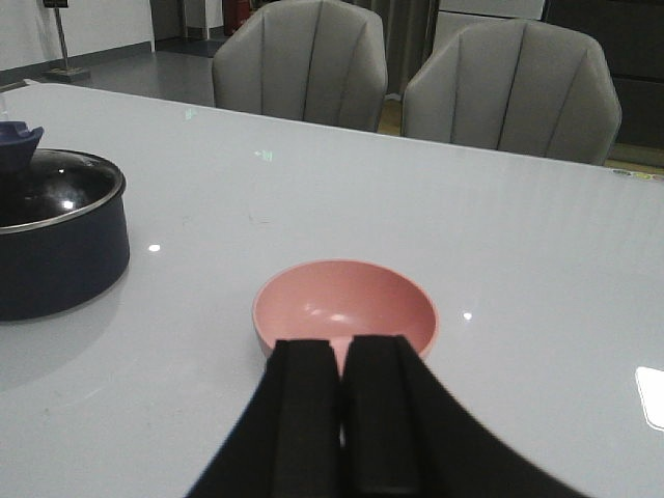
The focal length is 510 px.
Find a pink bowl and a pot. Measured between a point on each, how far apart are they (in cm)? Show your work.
Pink bowl: pixel (335, 300), depth ~ 41.8 cm
Pot: pixel (63, 225), depth ~ 39.6 cm
Gap across the image ~ 21.8 cm
Depth gap = 41.8 - 39.6 = 2.2 cm
Straight-line distance = sqrt(gap across the image**2 + depth gap**2) = sqrt(21.8**2 + 2.2**2) = 21.9 cm
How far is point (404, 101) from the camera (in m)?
1.214
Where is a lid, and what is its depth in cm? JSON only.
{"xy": [47, 191], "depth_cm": 44.4}
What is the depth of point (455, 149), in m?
0.871
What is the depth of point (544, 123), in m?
1.204
